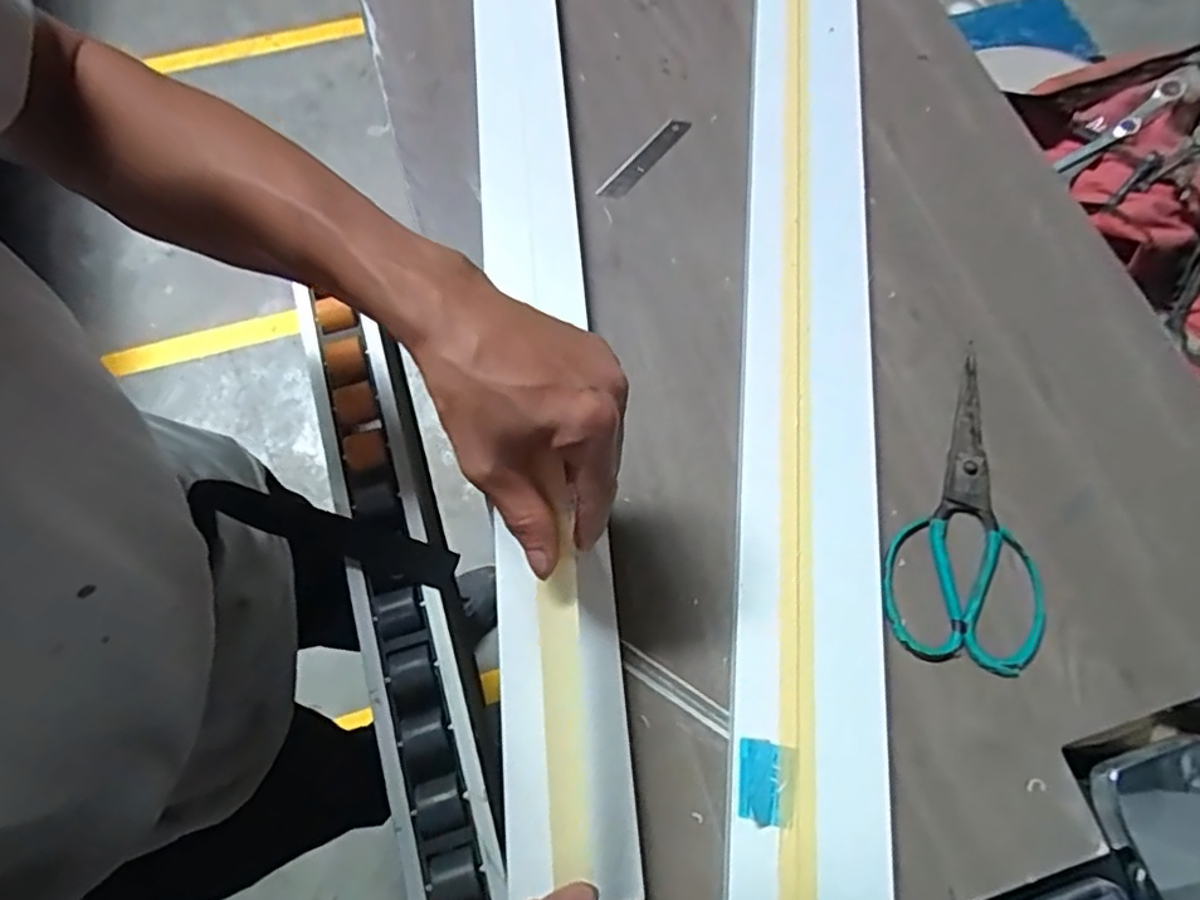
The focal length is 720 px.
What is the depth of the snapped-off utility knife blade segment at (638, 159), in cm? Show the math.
Edge pixels: (605, 197), (682, 120)
Real span ~ 8.7 cm
Apparent span = sqrt((682 - 605)**2 + (197 - 120)**2) = 109 px
Depth = focal length * real span / apparent span = 720 * 8.7 / 109 = 57.5 cm
